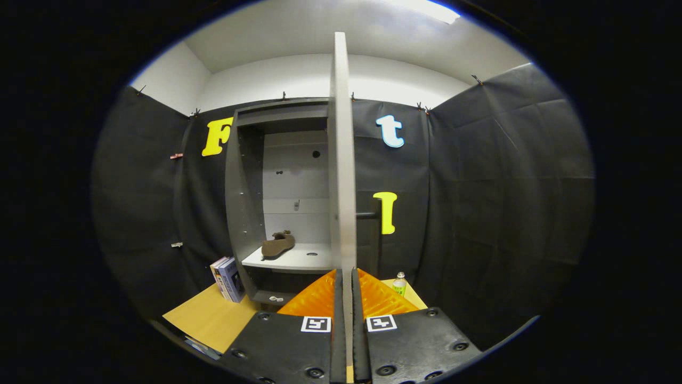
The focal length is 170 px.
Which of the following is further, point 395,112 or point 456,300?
point 395,112

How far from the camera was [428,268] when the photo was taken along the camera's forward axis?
3.416ft

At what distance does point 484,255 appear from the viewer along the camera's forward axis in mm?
627

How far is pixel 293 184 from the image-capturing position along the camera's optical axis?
0.788 meters

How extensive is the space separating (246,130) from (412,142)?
39.37 inches

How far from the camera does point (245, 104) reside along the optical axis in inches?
34.45

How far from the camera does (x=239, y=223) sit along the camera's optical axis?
1.774 feet

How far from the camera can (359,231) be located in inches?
41.83

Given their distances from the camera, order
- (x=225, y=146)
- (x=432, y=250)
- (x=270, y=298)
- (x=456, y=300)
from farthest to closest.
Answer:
1. (x=432, y=250)
2. (x=225, y=146)
3. (x=456, y=300)
4. (x=270, y=298)

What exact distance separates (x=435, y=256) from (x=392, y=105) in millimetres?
1232

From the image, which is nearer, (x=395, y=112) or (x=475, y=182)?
(x=475, y=182)

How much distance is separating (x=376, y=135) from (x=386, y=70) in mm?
768

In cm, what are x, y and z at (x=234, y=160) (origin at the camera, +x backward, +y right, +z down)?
(-51.1, -38.8, -15.3)

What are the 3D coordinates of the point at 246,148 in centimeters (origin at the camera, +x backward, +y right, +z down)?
(-59.1, -39.3, -23.3)

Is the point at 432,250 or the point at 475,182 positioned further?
the point at 432,250

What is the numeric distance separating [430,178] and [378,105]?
68.6 centimetres

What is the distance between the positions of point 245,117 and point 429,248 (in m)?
1.320

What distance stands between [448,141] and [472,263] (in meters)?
0.834

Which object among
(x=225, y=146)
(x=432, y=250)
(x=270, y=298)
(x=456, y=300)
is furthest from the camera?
(x=432, y=250)

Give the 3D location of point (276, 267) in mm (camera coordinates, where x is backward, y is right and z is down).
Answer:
(-508, -228, 260)

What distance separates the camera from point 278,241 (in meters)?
0.606

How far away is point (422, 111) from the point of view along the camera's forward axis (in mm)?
1063

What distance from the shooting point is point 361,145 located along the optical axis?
103.5 cm
